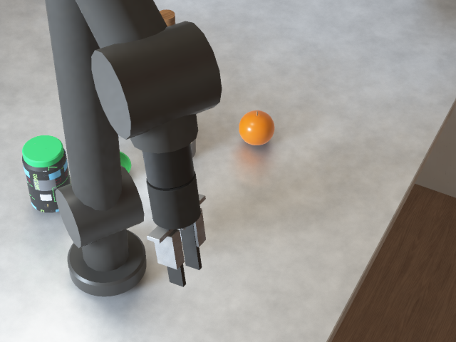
sensor-to-pixel (156, 37) distance:
93 centimetres
est. distance the jar @ (45, 171) to pixel (139, 163):
22 centimetres
pixel (106, 245) depth value:
141 centimetres
the jar @ (45, 171) z distance from camera:
152 centimetres
